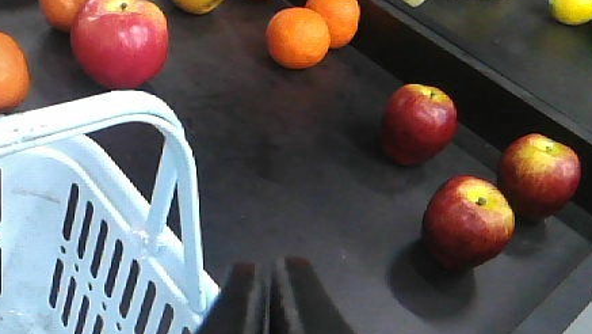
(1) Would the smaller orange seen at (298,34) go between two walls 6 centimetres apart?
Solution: no
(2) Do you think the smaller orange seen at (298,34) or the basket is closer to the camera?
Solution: basket
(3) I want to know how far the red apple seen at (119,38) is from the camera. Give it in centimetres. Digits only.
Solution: 63.4
